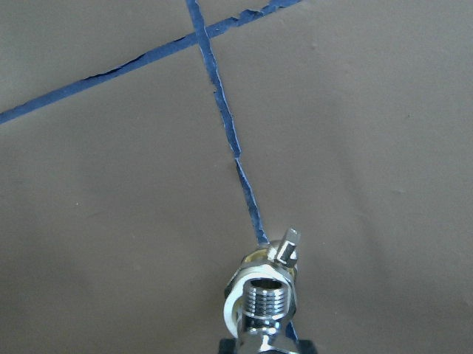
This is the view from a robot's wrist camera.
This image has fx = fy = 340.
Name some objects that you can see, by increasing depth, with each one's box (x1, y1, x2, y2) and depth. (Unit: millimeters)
1. blue tape: [285, 321, 299, 342], 275 mm
2. blue tape: [235, 158, 269, 244], 278 mm
3. blue tape: [0, 0, 301, 124], 278 mm
4. blue tape: [186, 0, 241, 158], 281 mm

